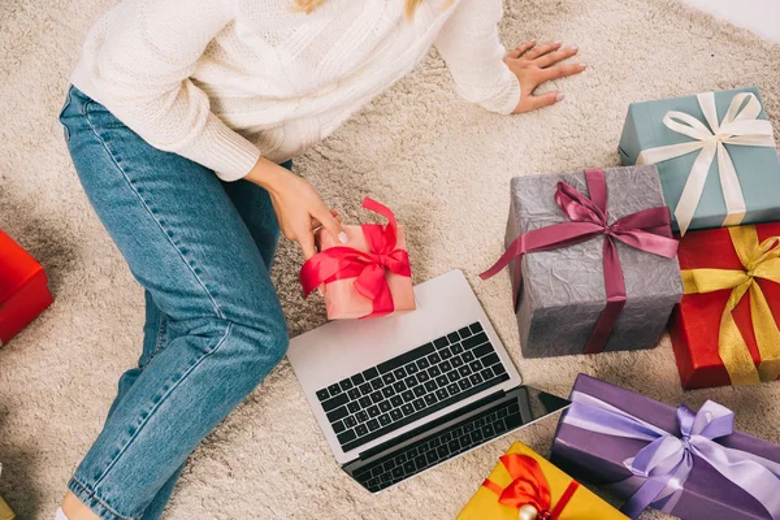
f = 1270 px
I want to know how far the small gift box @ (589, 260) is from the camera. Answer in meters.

approximately 1.800 meters

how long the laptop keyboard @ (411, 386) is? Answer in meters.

approximately 0.272 meters

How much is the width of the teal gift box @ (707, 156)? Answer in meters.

approximately 0.240 meters

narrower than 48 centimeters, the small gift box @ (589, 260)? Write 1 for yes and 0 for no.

1

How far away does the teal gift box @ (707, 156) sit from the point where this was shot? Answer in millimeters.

approximately 1888 millimeters

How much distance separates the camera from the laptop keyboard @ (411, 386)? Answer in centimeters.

approximately 192.1 centimeters

